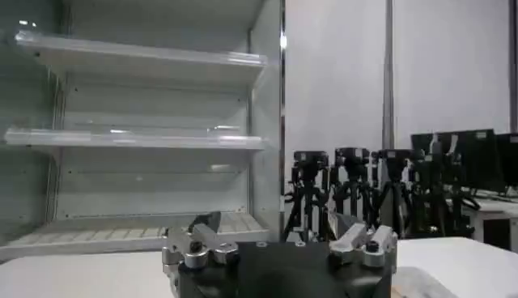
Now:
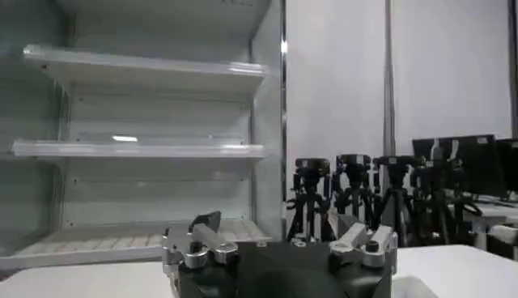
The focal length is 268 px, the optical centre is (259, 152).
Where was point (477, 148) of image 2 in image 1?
[476, 143]
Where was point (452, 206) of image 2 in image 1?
[450, 201]
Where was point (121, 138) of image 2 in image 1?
[117, 129]
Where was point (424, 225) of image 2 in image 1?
[422, 219]
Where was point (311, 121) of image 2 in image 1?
[310, 114]
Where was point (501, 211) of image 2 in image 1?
[499, 206]
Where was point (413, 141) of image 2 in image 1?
[412, 135]
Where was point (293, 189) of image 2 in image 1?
[291, 182]
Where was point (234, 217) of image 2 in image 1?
[231, 209]
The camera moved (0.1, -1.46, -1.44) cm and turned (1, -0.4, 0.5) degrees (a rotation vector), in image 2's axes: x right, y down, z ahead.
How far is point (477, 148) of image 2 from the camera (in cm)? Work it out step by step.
Match in image 1: (476, 143)
Lens distortion: small
With the camera's turn undone = (476, 143) rotated by (-1, 0.4, -0.5) degrees = (479, 146)
Parallax in x = 479 - 477 = 2 px, too small to triangulate
Depth by eye ≈ 154.5 cm
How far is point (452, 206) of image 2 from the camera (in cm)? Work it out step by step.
Match in image 1: (450, 201)
Lens distortion: small
With the camera's turn undone = (450, 201) rotated by (-1, 0.4, -0.5) degrees = (454, 204)
Parallax in x = 454 - 452 = 2 px, too small to triangulate
Depth by eye ≈ 140.4 cm
